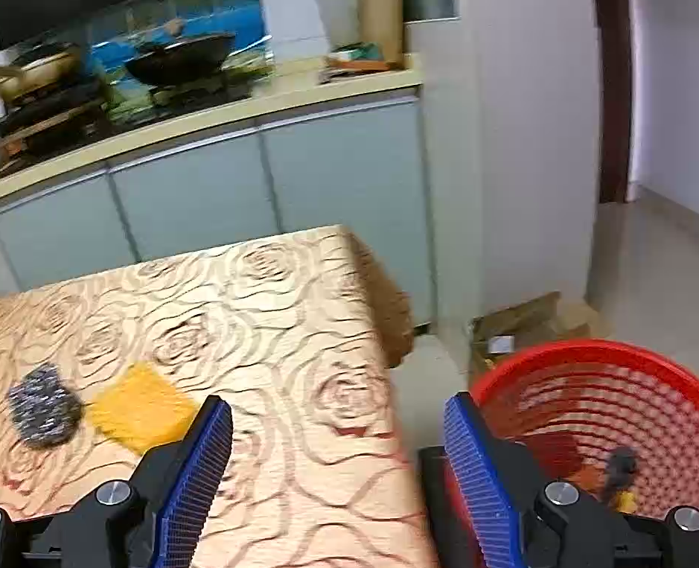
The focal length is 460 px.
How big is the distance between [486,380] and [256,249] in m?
0.313

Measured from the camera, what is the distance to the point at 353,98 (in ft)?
3.260

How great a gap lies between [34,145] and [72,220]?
0.331 m

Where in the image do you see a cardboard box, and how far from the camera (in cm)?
(528, 320), 105.0 cm

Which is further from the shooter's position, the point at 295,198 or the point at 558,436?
the point at 295,198

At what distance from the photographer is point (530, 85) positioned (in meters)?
0.783

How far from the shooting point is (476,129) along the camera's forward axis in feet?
2.707

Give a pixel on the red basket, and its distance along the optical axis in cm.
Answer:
[676,400], 27.3 cm

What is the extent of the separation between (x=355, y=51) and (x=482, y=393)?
127.4 centimetres

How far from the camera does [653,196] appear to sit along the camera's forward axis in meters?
1.935

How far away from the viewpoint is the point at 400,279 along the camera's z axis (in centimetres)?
126.6

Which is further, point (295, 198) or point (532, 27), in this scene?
point (295, 198)

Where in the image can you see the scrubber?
(42,407)

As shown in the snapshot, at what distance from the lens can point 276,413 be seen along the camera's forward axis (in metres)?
0.300

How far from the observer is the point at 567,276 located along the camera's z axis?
1047 millimetres

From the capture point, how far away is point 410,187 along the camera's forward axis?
1.130m

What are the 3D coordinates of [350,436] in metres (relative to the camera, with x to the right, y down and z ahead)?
(0.001, 0.094, 0.274)

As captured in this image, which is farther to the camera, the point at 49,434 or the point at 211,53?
the point at 211,53

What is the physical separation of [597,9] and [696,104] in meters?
0.606

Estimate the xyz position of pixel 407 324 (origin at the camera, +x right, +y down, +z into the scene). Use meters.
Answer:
(0.086, 0.060, 0.673)
